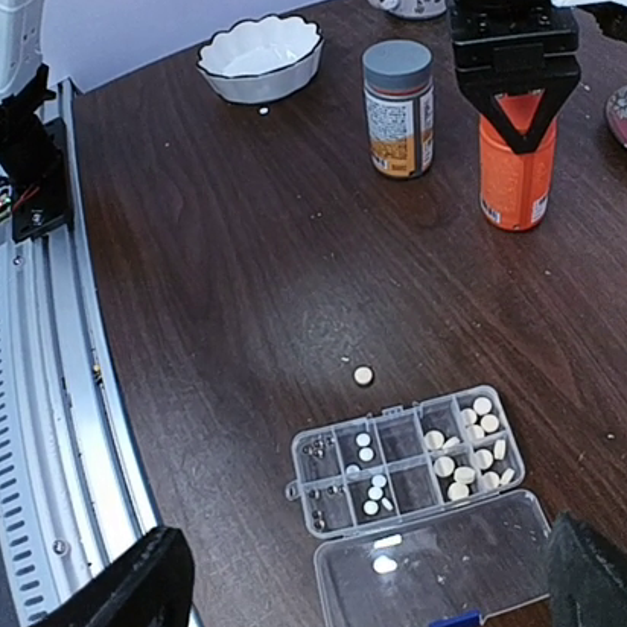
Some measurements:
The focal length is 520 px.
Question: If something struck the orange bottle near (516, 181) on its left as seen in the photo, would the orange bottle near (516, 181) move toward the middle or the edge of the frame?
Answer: The edge

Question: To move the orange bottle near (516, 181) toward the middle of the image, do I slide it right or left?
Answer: Left

